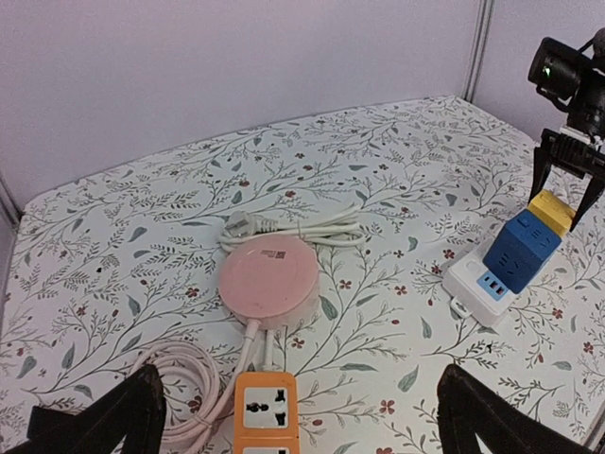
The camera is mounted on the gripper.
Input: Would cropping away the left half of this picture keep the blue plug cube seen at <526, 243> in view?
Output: yes
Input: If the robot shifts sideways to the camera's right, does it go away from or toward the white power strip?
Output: toward
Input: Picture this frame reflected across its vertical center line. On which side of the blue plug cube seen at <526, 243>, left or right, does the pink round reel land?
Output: right
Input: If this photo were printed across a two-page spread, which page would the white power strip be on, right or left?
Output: right
